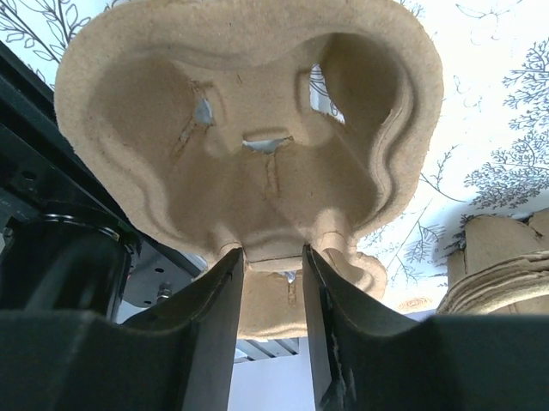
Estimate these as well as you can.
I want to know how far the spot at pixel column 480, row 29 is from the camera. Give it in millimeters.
119

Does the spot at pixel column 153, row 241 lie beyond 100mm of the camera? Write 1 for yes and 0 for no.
1

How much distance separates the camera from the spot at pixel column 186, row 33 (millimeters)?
75

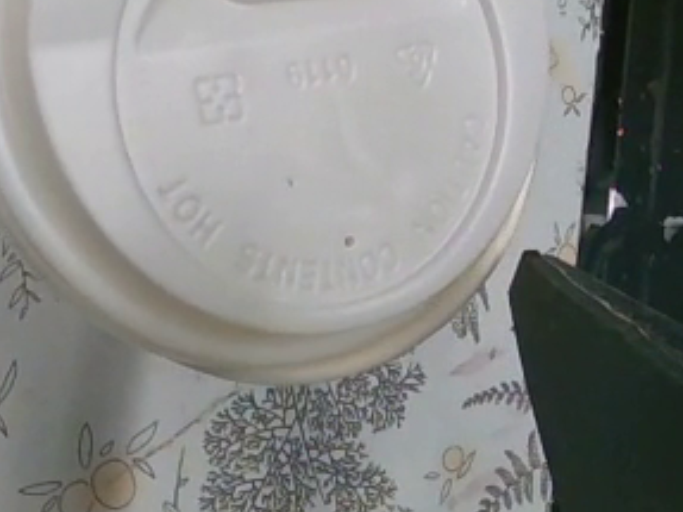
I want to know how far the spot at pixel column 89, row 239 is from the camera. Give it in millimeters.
110

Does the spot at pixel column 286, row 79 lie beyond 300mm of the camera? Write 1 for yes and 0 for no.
0

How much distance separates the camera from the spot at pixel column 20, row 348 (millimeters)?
228

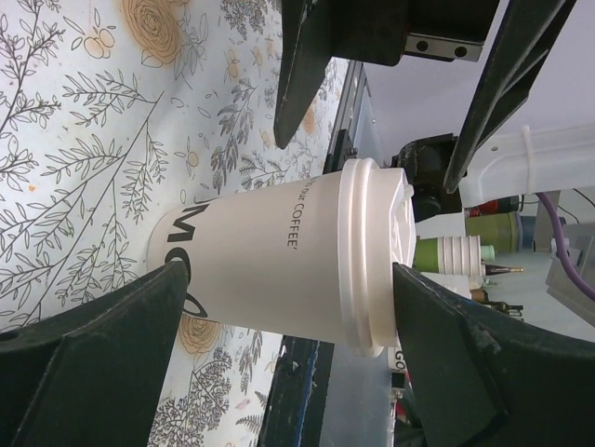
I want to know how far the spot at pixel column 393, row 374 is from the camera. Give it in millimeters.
754

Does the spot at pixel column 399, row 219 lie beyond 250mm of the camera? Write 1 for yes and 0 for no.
0

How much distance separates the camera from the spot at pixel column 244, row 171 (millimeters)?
277

